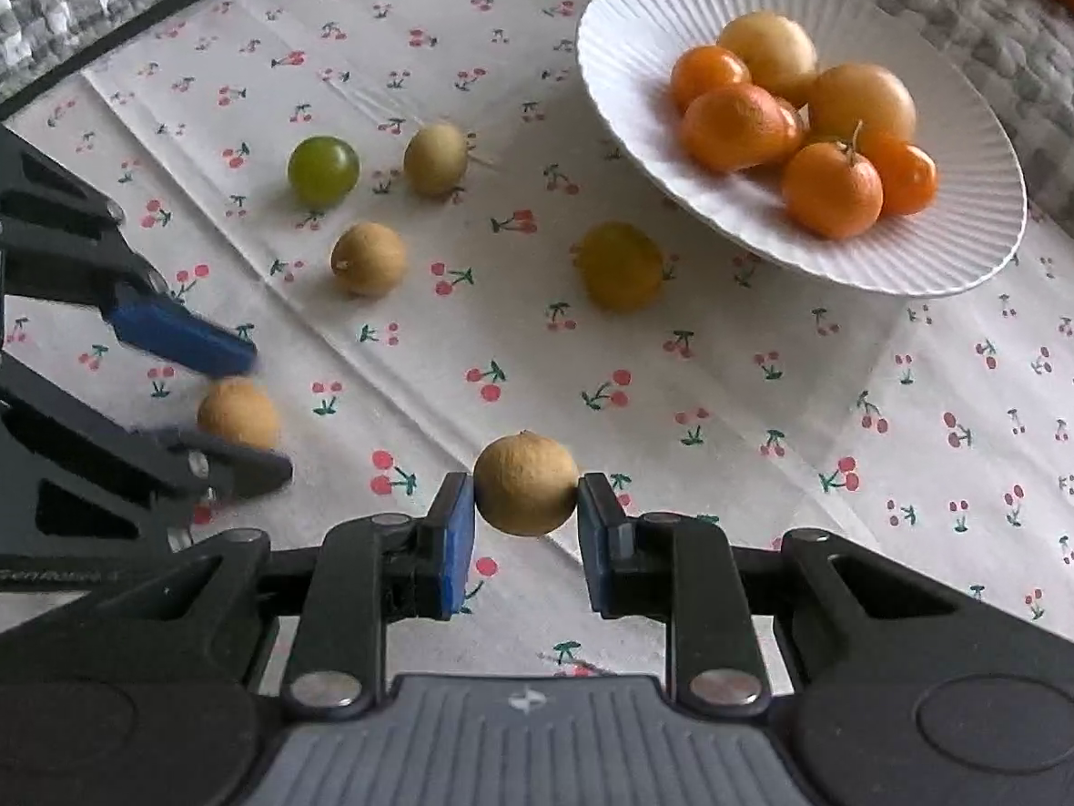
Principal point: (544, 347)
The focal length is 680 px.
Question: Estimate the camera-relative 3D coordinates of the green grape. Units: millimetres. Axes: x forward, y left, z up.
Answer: (241, 74, 63)

